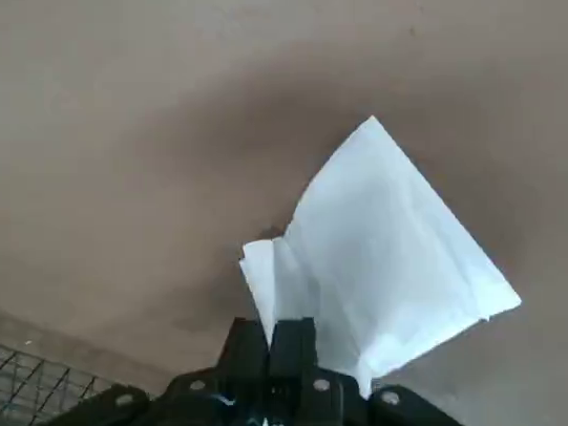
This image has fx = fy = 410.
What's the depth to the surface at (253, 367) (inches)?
Approximately 4 inches

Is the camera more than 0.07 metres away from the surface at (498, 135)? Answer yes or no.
Yes

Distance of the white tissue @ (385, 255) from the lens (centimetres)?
Approximately 16 centimetres

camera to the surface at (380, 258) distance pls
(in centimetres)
Approximately 16 centimetres

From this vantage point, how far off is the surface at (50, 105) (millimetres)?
Approximately 166 millimetres

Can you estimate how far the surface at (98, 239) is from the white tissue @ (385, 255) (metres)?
Approximately 0.13 metres

